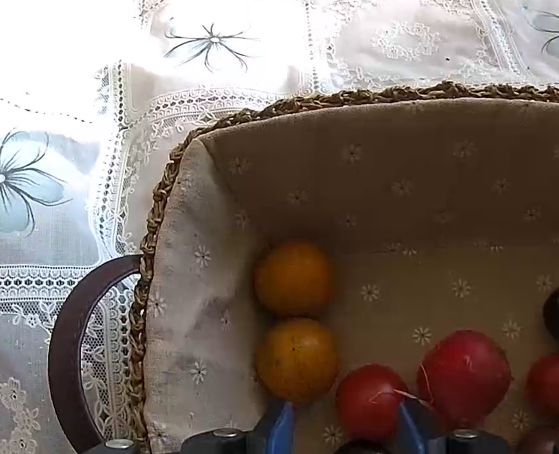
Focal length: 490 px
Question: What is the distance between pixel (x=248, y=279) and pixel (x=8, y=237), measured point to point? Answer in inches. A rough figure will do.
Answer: 5 in or so.

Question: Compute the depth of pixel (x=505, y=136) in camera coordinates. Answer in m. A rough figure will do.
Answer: Depth: 0.19 m.

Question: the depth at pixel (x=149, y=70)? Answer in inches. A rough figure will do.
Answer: 12 in or so.

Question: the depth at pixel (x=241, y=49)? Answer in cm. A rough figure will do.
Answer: Maybe 32 cm.

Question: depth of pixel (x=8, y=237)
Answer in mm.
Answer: Around 218 mm.

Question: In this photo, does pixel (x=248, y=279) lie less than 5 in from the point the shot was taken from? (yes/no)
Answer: No.

